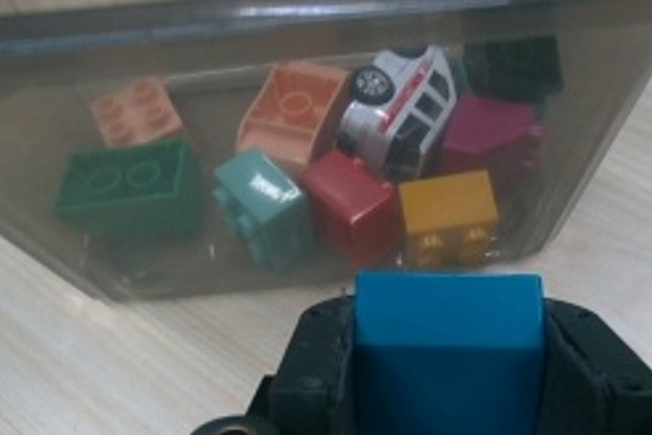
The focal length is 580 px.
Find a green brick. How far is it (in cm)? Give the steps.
Position in the image: (130, 193)
Endpoints: (60, 192), (198, 186)
Size in pixels = sqrt((198 - 60)^2 + (192 - 186)^2) = 138 px
Physical size: about 3.6 cm
Depth = focal length * physical size / size in pixels = 580 * 3.6 / 138 = 15.1 cm
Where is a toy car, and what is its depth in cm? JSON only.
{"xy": [402, 88], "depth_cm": 13.2}
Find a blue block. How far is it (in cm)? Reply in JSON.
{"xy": [447, 328], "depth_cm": 9.5}
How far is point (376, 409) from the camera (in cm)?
9.7
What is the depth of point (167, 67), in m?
0.107
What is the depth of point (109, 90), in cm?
12.2
